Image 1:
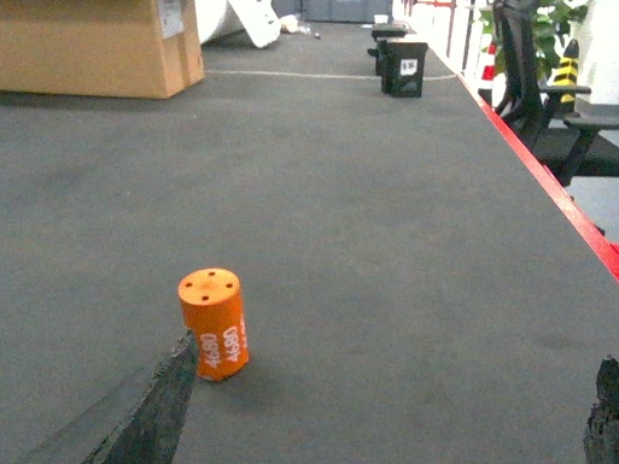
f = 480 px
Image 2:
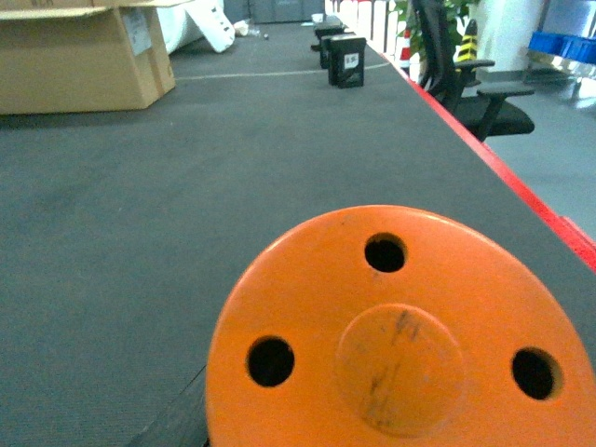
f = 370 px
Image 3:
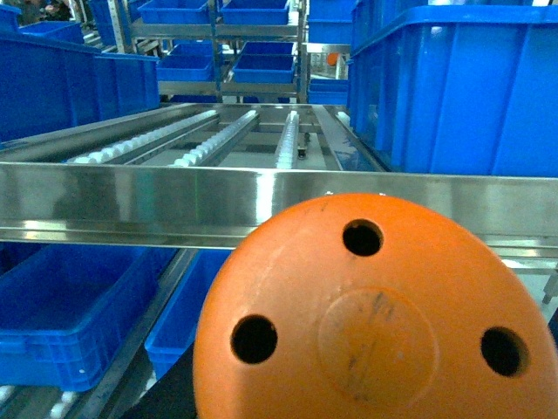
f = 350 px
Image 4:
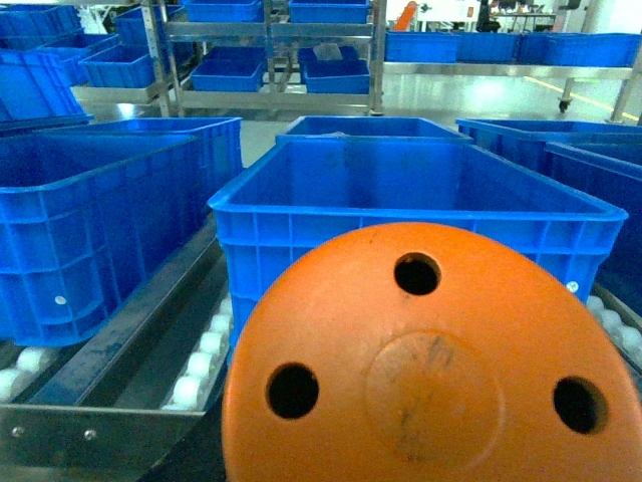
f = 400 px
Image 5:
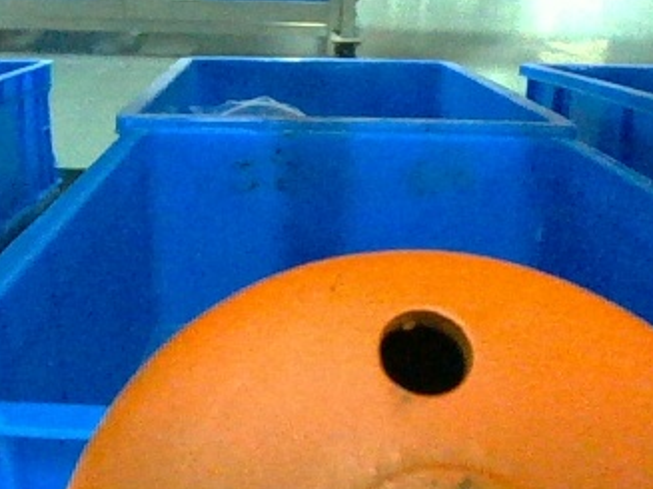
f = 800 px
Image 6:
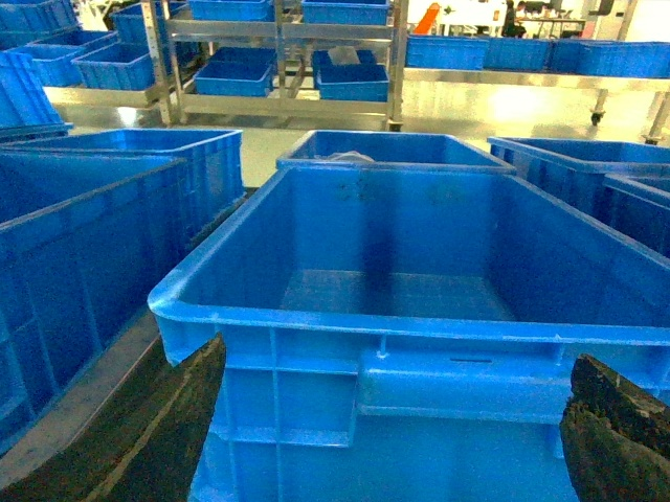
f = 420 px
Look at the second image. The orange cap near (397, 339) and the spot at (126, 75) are 1126 mm apart.
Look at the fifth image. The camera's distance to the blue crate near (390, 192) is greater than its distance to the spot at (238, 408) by 536 mm.
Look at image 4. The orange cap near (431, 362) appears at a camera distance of 70 mm.
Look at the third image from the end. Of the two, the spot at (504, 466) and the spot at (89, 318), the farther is the spot at (89, 318).
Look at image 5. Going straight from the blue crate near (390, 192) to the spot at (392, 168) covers 18 mm.
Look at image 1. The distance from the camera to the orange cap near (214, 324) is 356 mm.
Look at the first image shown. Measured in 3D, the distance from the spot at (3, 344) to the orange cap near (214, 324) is 211 mm.
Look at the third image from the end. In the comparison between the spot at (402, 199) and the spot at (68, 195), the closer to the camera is the spot at (68, 195).
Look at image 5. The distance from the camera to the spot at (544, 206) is 611 mm.
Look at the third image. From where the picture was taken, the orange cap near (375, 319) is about 65 mm away.
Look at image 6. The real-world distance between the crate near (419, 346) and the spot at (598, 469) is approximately 113 mm.
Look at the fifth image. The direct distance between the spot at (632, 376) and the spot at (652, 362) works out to 3 mm.
